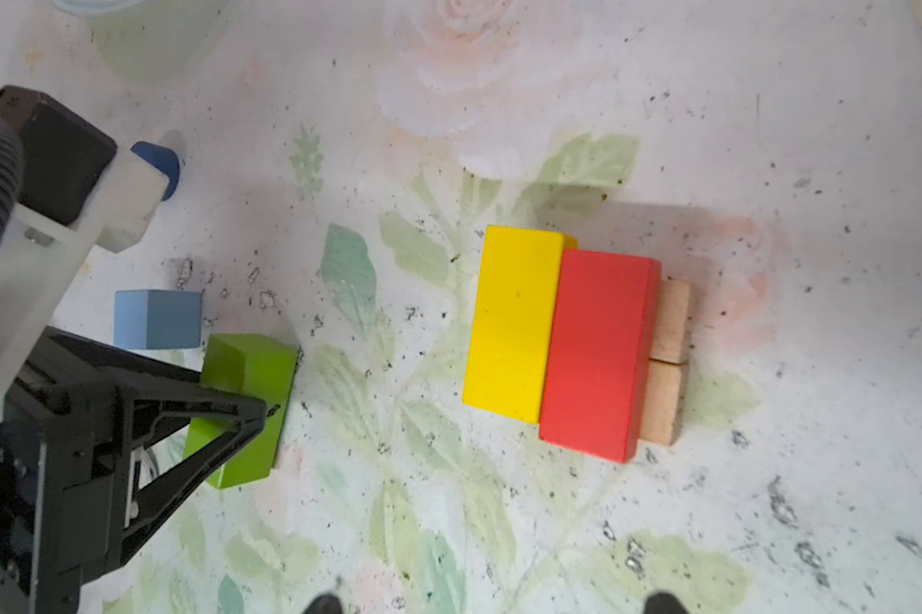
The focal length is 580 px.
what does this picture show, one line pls A robot gripper is reaching for a block on a floral-patterned surface with other blocks nearby.
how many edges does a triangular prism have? A triangular prism has nine edges.
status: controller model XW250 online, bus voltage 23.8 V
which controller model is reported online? The controller model is XW250.
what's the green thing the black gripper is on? It's a green rectangular block.
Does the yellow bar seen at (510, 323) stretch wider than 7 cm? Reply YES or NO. NO
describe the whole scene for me Several colored and plain wooden blocks sit on a pale surface printed with faded flowers and leaves. A black gripper on a robot arm reaches in from the left over one of the blocks. The surface has small dark specks and scuffs across it.
